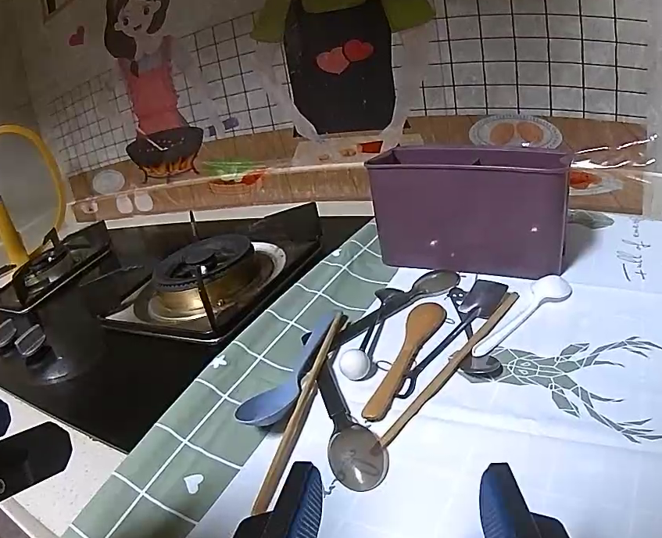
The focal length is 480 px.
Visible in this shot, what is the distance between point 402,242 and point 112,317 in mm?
326

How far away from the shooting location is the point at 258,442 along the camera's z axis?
0.297 m

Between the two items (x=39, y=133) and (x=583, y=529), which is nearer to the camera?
(x=583, y=529)

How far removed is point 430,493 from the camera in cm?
23.3

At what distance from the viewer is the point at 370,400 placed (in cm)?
30.6

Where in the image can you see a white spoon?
(531,306)

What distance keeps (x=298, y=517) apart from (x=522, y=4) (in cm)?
58.0

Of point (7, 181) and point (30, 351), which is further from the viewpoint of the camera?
point (7, 181)

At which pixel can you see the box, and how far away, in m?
(468,208), 0.412 m

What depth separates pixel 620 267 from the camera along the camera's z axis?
40.2cm

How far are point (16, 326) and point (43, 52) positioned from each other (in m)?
0.697

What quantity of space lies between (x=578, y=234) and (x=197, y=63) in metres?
0.631

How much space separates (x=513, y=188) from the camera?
382 millimetres

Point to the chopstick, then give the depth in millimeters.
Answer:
(295,416), 303 millimeters

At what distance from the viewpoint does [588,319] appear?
34.2 cm

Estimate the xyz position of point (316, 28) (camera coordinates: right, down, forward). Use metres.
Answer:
(-0.030, -0.336, 0.612)

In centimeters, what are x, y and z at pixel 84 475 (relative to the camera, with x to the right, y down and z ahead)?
(-19.0, 14.2, 30.1)

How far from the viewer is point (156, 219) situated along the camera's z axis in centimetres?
88.7

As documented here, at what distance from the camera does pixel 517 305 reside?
0.381m

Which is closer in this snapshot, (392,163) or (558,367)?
(558,367)

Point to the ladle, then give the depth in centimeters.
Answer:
[356, 447], 27.5 centimeters
